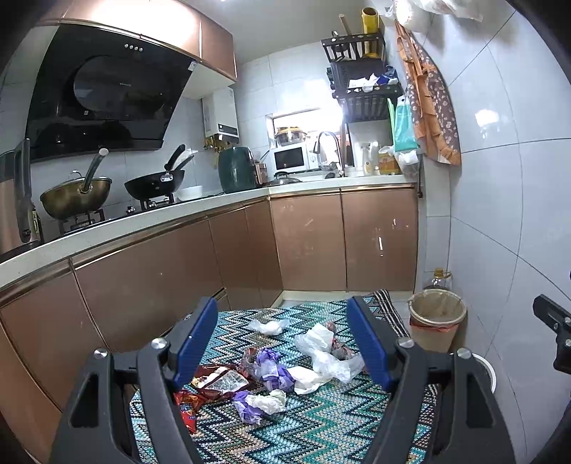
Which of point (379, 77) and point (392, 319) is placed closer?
point (392, 319)

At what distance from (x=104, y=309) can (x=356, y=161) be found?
1.793 meters

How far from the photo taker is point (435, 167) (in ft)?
2.679

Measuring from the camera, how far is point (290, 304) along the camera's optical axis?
4.822 ft

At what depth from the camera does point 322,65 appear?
4.894ft

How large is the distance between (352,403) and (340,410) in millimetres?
24

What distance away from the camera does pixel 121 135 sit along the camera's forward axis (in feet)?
2.671

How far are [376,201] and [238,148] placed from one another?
3.111 ft

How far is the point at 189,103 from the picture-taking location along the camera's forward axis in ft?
4.451

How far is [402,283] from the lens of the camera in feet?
3.969

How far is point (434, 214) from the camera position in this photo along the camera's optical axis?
0.885 metres

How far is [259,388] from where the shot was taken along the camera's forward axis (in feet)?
1.103

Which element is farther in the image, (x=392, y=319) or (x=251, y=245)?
(x=251, y=245)

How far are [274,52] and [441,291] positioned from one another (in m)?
2.340

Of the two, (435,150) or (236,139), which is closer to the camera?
(435,150)

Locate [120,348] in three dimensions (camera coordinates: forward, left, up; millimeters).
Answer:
(425, 445, -298)

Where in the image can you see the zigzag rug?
(321, 428)

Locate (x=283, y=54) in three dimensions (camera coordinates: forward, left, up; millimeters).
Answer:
(1538, -10, 1782)
